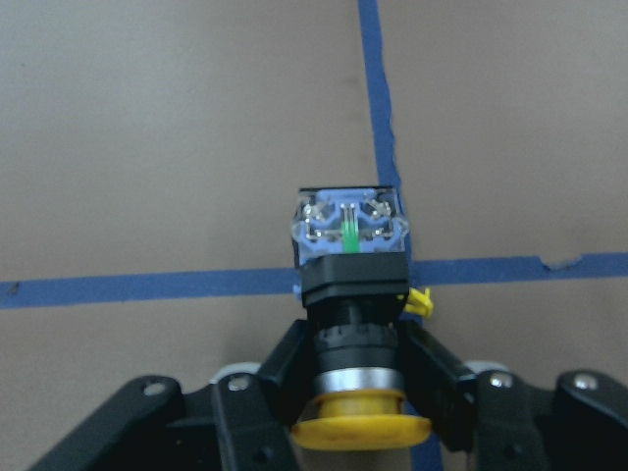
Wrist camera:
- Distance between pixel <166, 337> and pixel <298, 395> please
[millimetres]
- 60 millimetres.
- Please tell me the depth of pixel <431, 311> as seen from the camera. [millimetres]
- 167 millimetres.
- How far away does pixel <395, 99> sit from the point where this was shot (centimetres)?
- 20.8 centimetres.
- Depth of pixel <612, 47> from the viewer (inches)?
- 9.0 inches.
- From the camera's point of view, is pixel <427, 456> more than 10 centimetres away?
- Yes.
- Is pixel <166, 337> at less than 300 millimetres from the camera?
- Yes.
